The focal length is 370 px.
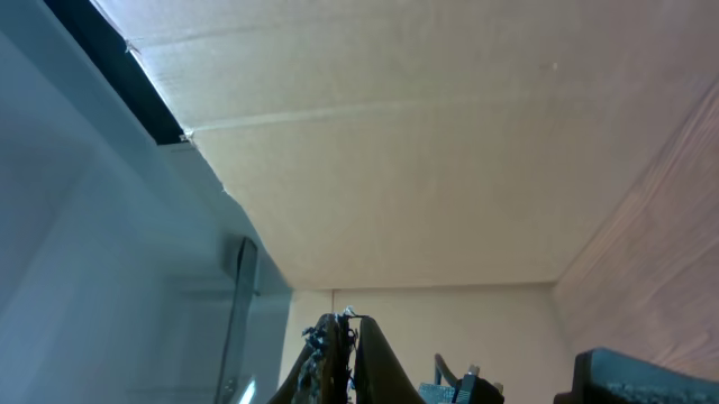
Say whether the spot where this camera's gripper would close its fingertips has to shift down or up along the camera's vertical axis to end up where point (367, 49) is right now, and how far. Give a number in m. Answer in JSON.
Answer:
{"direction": "up", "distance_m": 0.220}

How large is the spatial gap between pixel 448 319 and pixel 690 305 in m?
0.57

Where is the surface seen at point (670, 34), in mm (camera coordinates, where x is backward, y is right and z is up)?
(-433, 375, 199)

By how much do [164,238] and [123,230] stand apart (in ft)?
1.35

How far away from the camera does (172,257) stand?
2737 mm

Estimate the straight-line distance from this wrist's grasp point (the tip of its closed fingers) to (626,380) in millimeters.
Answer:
149

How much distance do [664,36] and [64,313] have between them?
99.25 inches

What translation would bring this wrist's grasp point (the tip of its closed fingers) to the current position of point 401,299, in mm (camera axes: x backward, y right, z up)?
(-988, 135, -260)

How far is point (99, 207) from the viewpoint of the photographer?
2.03 meters

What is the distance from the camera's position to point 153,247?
8.280 feet

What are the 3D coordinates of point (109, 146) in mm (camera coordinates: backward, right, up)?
(-2047, -1398, 304)

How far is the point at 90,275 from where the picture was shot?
202.8cm

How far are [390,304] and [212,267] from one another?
94.22 inches

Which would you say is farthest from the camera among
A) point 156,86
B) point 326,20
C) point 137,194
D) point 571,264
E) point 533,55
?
point 137,194

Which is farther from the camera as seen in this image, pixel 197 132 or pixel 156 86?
pixel 197 132

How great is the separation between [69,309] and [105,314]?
275 mm

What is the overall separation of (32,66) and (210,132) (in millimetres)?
1644

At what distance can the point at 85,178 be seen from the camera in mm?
1913

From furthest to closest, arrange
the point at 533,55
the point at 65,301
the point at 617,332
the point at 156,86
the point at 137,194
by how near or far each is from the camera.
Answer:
the point at 137,194 → the point at 65,301 → the point at 617,332 → the point at 156,86 → the point at 533,55

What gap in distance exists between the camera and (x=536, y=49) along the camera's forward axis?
449 mm

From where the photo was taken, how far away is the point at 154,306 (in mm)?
2749

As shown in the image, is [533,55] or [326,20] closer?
[326,20]

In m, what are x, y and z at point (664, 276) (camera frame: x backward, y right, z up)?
(-0.608, 0.519, -0.129)

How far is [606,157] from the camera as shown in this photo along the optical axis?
23.80 inches

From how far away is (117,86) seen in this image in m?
2.10

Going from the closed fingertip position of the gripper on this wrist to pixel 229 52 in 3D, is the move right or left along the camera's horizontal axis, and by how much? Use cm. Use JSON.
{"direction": "left", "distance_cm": 15.8}

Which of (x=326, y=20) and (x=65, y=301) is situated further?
(x=65, y=301)
